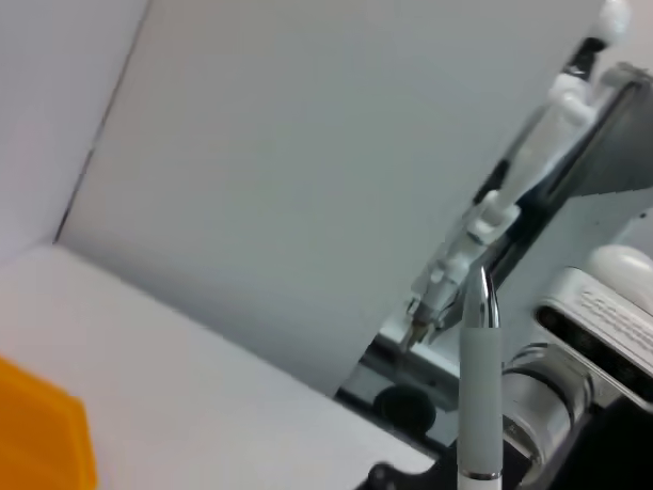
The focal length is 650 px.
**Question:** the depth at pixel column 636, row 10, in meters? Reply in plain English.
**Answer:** The distance between the lens and pixel column 636, row 10 is 2.25 metres.

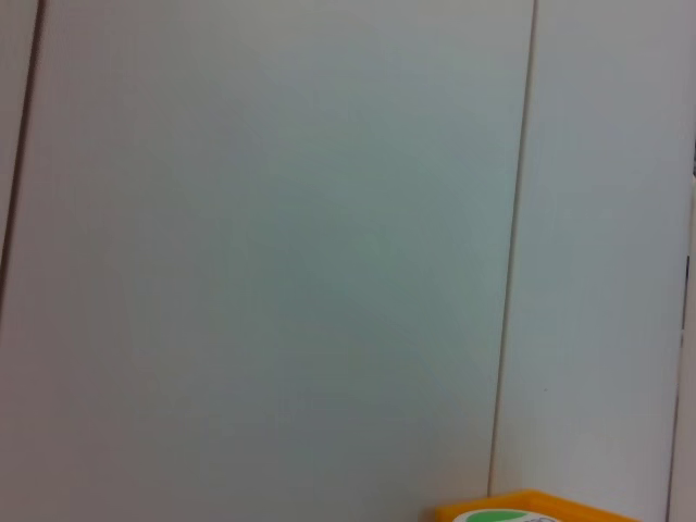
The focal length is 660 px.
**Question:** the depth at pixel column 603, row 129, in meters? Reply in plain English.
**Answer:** The distance between the lens and pixel column 603, row 129 is 0.68 metres.

